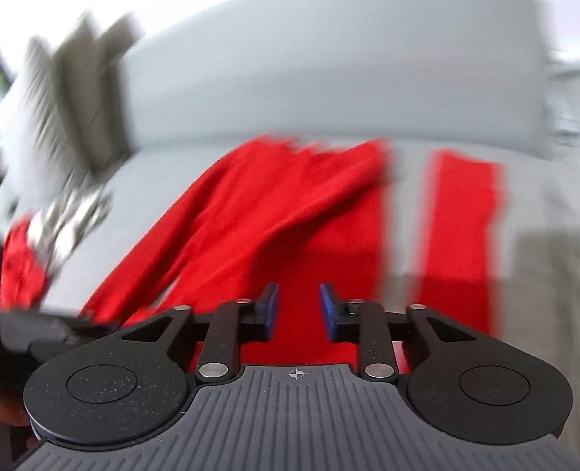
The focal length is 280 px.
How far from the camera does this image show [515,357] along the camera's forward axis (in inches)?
2.04

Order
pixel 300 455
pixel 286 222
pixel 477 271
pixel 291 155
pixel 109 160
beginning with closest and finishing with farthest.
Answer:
pixel 300 455
pixel 477 271
pixel 286 222
pixel 291 155
pixel 109 160

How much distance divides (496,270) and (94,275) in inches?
19.03

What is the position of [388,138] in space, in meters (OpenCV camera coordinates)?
(0.138, -0.137, 0.363)

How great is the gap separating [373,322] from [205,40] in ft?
1.576

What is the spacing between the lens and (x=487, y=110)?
0.928 feet

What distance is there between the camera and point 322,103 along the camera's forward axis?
0.378m

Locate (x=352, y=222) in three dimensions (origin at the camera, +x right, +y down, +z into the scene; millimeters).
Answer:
(63, -14, 279)

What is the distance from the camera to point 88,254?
1.223ft

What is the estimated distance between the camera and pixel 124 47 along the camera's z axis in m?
0.484

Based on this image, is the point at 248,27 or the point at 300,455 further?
the point at 248,27

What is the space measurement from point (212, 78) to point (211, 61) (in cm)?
3.3

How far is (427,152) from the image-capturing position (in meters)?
0.320

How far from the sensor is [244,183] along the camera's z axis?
0.362 meters

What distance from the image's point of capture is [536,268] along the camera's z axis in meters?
0.179

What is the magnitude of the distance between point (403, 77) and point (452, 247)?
0.235 m

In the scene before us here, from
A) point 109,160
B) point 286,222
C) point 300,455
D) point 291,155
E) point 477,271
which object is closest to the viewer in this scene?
point 300,455

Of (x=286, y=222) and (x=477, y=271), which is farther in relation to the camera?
(x=286, y=222)

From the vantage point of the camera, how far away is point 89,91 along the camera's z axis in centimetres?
49.8

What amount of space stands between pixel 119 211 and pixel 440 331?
495mm

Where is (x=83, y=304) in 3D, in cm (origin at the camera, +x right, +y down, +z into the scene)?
(-28.1, 9.2, 29.9)

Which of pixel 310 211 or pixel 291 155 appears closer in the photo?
pixel 310 211

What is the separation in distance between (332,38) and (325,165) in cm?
18.2
